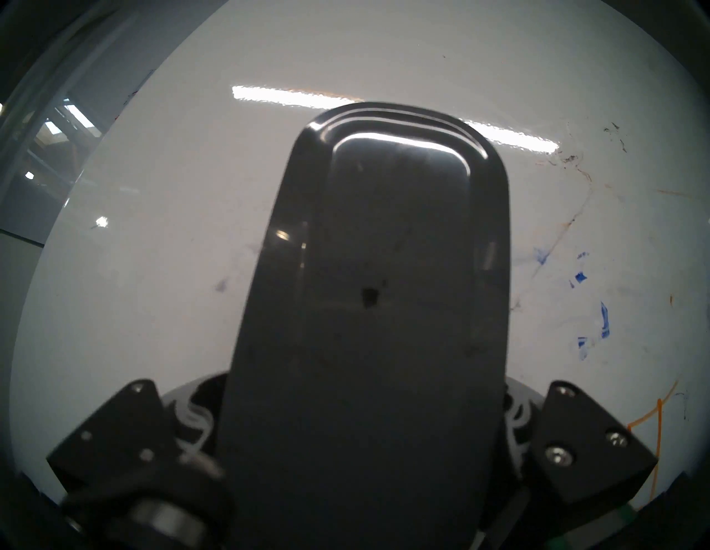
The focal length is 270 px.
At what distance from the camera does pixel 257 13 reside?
24.9 centimetres

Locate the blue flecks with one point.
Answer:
[605, 317]

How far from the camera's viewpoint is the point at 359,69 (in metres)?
0.212

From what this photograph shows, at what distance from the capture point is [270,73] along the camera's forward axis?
0.708 feet

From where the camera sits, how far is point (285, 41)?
8.98 inches

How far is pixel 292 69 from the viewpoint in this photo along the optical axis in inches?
8.50

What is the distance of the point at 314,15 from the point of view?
0.240 m

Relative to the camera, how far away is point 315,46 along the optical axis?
224mm

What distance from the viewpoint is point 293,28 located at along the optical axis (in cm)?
23.4
